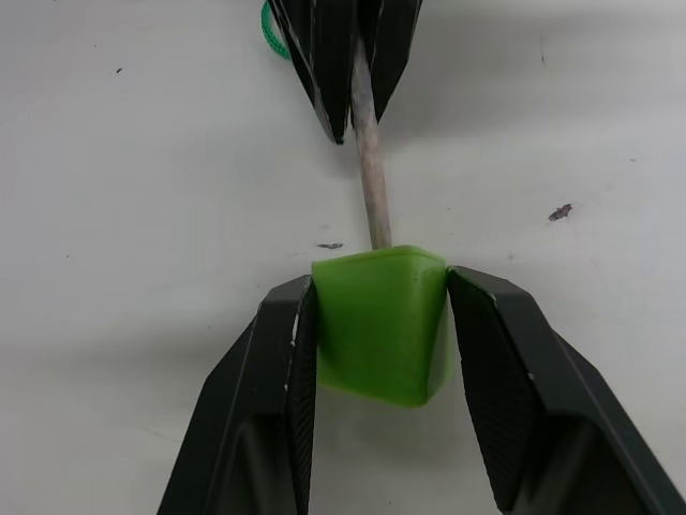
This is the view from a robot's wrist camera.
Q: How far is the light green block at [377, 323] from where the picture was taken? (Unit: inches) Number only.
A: 3.3
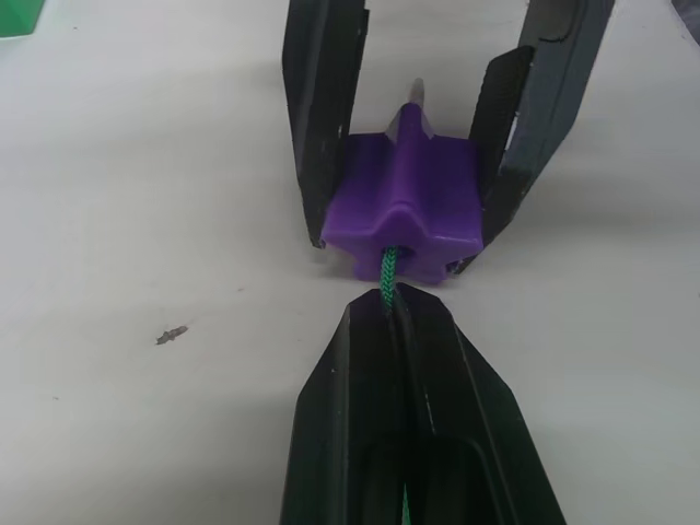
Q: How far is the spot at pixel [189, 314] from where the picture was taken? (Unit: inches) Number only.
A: 4.4
